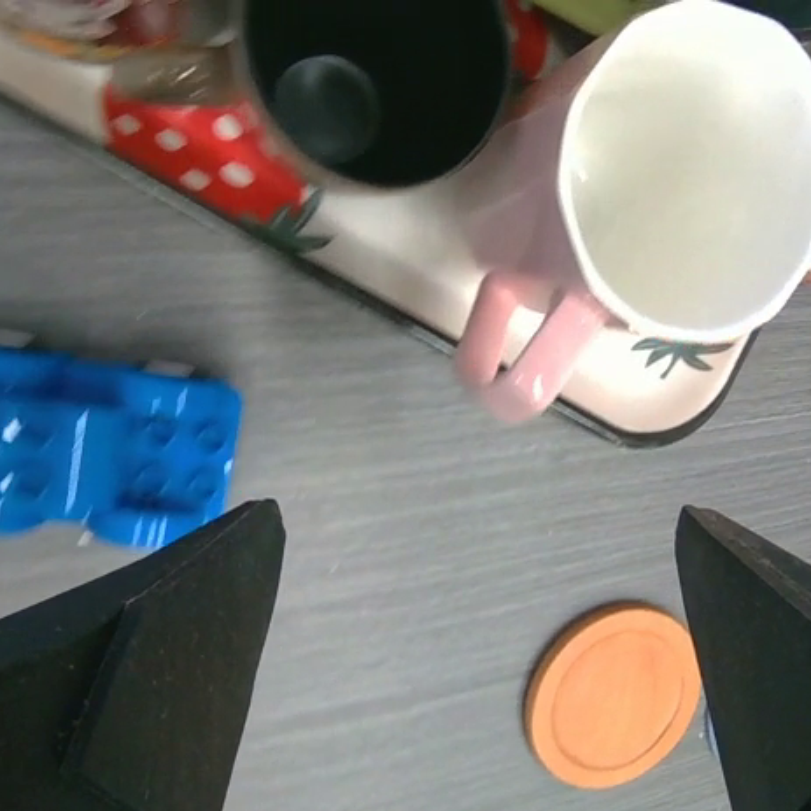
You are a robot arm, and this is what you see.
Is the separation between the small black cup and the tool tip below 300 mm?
Yes
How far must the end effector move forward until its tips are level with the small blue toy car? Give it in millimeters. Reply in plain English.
The along-axis distance from the fingertips to the small blue toy car works out to 54 mm.
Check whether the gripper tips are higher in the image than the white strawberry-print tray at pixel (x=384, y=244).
No.
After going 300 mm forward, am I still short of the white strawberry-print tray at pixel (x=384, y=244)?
No
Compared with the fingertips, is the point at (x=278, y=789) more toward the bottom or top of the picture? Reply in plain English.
The point at (x=278, y=789) is nearer the bottom of the picture than the fingertips.
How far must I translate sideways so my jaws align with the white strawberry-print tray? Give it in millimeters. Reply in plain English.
The lateral offset of the white strawberry-print tray from the gripper fingertips is 34 mm left.
